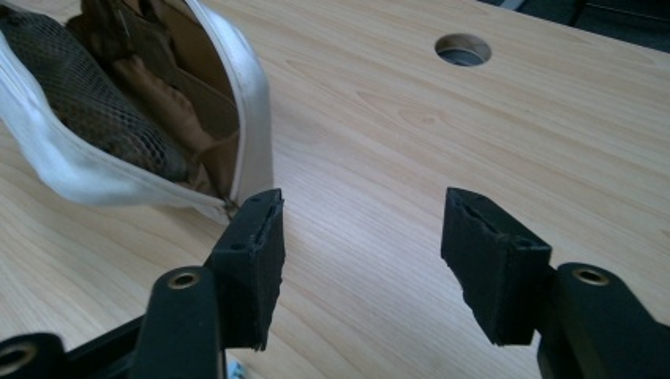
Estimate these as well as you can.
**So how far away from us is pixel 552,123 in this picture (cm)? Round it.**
25

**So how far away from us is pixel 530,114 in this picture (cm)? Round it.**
26

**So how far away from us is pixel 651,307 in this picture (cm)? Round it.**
18

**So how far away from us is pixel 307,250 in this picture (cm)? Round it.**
20

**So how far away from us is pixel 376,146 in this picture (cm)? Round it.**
25

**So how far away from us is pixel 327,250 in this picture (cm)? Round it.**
20

